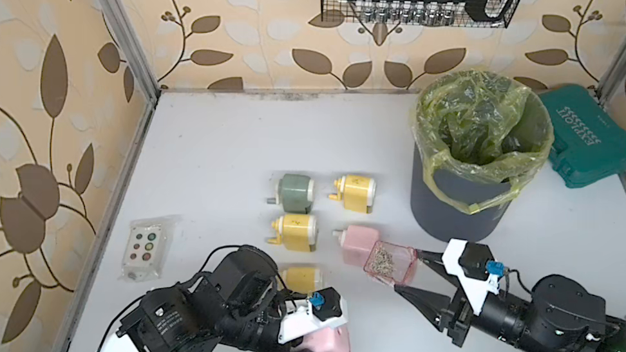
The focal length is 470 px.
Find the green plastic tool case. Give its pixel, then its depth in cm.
(590, 145), 105.4 cm
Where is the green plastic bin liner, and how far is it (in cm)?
(496, 126), 82.4 cm
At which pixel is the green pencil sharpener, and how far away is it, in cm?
(295, 192), 96.3 cm
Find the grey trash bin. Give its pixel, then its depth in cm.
(440, 221), 98.7 cm
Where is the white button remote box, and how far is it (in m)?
(145, 242), 0.929 m
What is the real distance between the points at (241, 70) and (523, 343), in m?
0.915
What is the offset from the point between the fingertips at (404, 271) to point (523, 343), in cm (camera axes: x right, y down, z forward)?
12.6, 5.9, -8.6
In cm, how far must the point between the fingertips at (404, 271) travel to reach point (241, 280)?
21.7
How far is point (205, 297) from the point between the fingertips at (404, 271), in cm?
25.4
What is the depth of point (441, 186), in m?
0.796
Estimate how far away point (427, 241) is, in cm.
96.5
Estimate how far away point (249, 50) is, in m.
1.160
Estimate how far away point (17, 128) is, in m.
0.782
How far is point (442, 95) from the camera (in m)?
0.864
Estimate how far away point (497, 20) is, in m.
0.906
